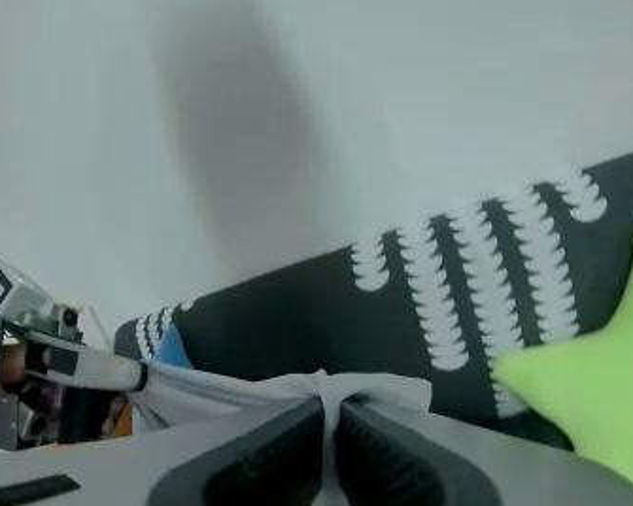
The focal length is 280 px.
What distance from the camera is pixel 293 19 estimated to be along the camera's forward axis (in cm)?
30.6

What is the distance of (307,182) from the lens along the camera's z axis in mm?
395

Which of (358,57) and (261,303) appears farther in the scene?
(261,303)

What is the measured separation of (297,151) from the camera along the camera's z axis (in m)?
0.383

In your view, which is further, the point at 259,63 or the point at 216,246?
the point at 216,246

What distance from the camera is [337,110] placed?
1.116 feet

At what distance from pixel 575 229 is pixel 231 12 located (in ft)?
1.685

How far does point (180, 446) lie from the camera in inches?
2.59

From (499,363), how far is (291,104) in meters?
0.421

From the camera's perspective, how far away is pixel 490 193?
310mm

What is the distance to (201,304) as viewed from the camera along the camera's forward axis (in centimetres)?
53.2

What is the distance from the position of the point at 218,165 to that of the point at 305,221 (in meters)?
0.172

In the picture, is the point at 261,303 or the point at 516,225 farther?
the point at 261,303

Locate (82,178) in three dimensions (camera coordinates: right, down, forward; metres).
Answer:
(-0.587, -0.185, 0.591)

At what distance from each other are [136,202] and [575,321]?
0.753 meters

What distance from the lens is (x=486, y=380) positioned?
0.302m

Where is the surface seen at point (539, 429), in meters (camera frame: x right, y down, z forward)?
(0.278, 0.225, 0.263)

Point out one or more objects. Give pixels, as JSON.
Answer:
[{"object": "shorts", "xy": [246, 395]}]
